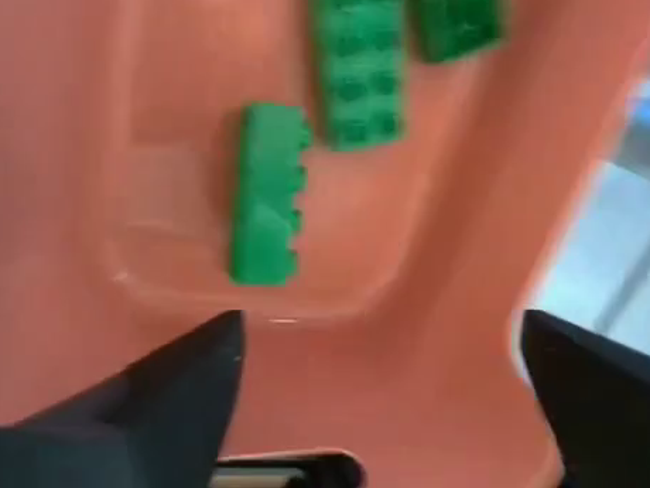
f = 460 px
At which pixel can you see a green block, and how far away, in mm? Write "not visible" for anything that's not in the picture. x=270, y=195, 200mm
Depth reading at the point at x=539, y=79? Approx. 184mm.
depth from camera for the point at x=421, y=379 Approx. 188mm.
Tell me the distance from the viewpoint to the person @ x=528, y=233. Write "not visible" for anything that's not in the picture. not visible
